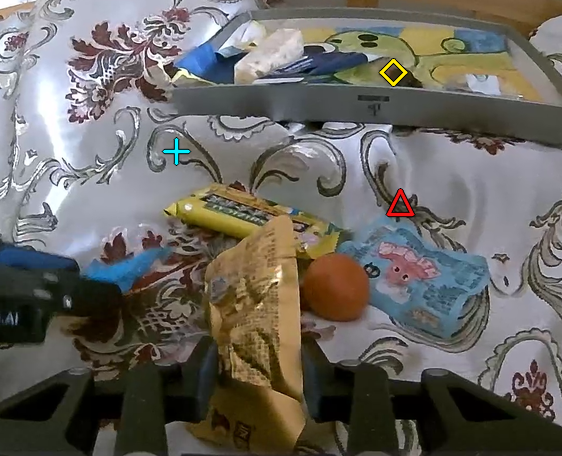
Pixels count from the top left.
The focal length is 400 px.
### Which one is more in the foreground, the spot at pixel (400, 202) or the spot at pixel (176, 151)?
spot at pixel (400, 202)

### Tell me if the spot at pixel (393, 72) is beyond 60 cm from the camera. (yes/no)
No

